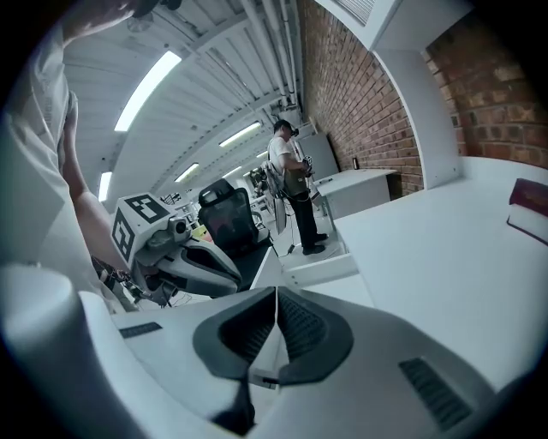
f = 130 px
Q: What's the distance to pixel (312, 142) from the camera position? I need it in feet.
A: 6.6
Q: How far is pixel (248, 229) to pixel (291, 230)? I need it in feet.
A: 5.4
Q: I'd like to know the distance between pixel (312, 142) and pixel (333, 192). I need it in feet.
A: 5.4
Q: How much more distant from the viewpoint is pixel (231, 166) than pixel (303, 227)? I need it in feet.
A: 7.7
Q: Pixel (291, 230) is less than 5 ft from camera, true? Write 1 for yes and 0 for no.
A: 0
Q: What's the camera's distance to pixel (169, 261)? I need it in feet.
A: 0.4
